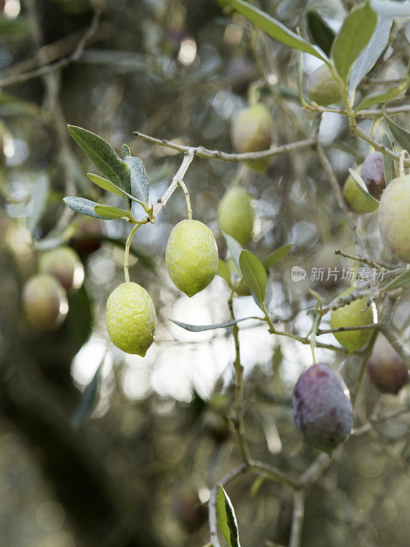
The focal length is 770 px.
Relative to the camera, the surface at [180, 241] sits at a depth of 208 mm.
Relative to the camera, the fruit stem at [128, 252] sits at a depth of 209 mm.
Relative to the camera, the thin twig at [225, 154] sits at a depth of 231 mm.
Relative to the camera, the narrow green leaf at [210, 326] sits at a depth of 227 mm.
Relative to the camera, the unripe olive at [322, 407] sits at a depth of 225 mm.
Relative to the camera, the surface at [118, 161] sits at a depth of 216 mm.
